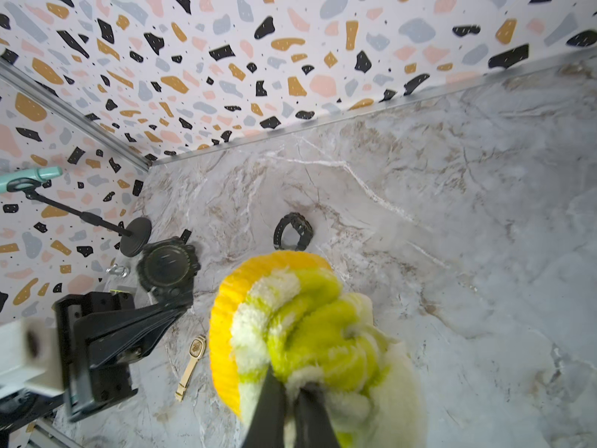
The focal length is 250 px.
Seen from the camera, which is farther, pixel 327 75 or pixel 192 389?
pixel 327 75

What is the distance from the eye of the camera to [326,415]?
67mm

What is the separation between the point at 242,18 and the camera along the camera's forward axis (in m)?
0.459

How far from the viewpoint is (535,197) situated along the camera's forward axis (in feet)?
1.213

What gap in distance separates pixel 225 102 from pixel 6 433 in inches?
24.74

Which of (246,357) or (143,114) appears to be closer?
(246,357)

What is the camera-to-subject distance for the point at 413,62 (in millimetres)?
492

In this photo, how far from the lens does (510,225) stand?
1.211 ft

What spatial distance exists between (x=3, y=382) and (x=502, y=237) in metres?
0.525

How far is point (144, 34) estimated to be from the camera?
1.633ft

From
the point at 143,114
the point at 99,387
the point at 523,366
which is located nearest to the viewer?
the point at 99,387

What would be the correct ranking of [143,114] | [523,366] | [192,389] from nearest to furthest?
1. [523,366]
2. [192,389]
3. [143,114]

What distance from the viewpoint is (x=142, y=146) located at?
823 millimetres

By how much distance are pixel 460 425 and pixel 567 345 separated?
15.0 cm

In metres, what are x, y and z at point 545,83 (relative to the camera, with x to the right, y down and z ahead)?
(0.405, -0.215, 0.425)

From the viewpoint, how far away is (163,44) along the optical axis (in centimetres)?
51.3

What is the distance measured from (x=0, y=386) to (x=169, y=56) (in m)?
0.592

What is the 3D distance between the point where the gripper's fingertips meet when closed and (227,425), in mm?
439

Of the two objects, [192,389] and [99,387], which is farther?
[192,389]

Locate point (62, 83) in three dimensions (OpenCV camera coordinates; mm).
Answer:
(-611, -339, 623)

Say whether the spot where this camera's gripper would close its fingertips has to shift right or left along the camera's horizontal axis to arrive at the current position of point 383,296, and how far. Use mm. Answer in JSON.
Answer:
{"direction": "right", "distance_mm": 135}

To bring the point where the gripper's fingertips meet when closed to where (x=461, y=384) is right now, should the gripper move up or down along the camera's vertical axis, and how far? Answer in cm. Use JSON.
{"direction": "down", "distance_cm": 13.8}

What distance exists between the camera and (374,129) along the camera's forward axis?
1.737 ft

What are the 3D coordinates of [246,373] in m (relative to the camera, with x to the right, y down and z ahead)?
(-0.018, 0.048, 0.087)

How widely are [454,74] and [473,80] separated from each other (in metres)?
0.036

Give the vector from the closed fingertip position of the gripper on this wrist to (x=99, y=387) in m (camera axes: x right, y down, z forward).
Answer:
(-0.166, 0.079, 0.112)

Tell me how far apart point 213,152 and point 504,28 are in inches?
26.81
